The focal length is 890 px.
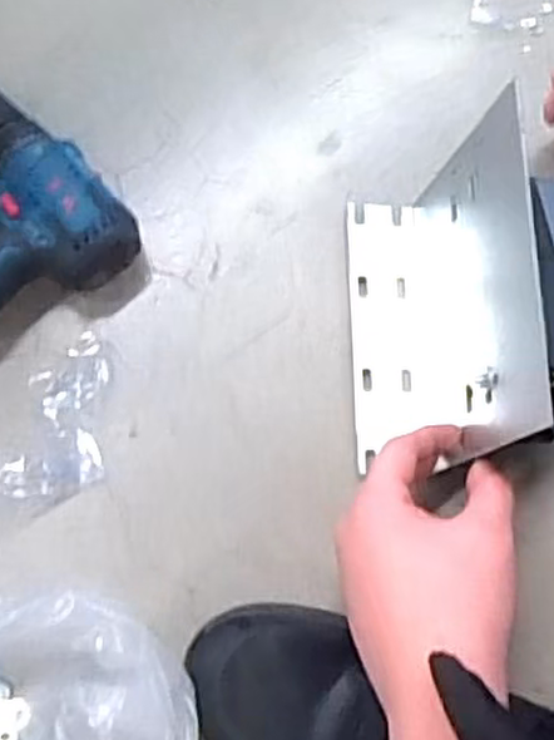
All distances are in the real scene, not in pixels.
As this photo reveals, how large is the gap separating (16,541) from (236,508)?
0.131m

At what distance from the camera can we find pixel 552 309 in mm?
471

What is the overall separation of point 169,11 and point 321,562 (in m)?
0.384

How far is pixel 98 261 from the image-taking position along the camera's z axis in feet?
1.727

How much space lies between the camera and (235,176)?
0.588 metres

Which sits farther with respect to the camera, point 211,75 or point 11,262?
point 211,75

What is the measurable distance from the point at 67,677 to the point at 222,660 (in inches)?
3.37

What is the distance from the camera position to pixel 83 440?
0.536 m

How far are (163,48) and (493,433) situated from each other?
33.9cm

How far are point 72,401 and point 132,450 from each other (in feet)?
0.158

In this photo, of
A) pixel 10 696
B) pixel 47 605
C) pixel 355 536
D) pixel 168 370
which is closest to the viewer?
pixel 47 605

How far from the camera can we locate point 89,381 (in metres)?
0.546

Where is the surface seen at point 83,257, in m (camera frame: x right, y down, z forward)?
(-0.114, -0.066, 0.521)

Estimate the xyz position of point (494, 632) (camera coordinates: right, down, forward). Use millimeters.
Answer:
(94, 114, 396)

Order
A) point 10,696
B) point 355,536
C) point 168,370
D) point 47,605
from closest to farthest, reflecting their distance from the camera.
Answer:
point 47,605
point 355,536
point 10,696
point 168,370

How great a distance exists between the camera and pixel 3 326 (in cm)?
55.3

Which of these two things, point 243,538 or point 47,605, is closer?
point 47,605

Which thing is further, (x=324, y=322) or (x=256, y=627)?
(x=324, y=322)

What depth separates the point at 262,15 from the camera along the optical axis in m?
0.615

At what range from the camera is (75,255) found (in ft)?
1.701

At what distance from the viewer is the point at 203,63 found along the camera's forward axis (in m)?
0.605

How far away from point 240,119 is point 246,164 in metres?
0.033

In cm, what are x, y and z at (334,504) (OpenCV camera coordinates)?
(3.3, 8.0, 53.2)
